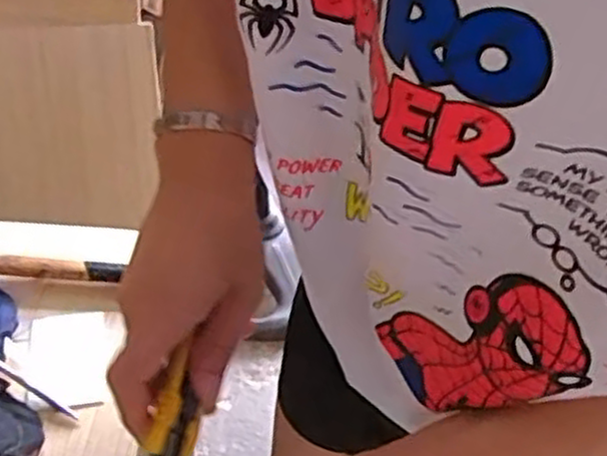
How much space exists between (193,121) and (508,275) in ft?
0.639

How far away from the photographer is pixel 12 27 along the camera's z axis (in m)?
1.084

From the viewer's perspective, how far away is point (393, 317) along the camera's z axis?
34.9 centimetres

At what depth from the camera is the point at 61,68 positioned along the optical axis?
1.090 metres

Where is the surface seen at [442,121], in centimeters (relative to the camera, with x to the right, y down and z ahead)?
(4.2, -3.2, 23.8)

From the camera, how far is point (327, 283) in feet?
1.425

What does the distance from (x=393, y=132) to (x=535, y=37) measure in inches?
2.57

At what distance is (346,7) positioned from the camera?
0.291 m

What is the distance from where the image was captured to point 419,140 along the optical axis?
250 millimetres

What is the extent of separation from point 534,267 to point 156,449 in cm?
19.7

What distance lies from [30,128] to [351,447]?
73.4 cm

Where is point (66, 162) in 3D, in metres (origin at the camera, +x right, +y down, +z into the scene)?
(-0.345, -0.092, 1.085)

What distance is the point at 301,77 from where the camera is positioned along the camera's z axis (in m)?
0.330

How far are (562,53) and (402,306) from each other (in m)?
0.157

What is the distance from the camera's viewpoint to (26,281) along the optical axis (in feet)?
1.878

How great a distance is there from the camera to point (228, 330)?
38.7 cm

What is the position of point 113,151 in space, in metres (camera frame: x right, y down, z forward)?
(-0.275, -0.107, 1.082)
